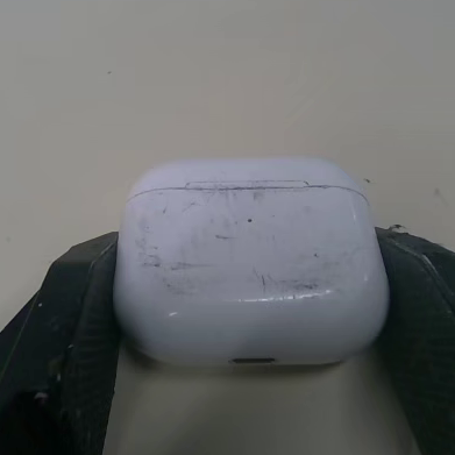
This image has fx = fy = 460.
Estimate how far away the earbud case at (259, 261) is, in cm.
8.3
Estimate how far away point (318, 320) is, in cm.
7.6
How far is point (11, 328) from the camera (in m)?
0.065
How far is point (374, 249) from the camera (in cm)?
8.3
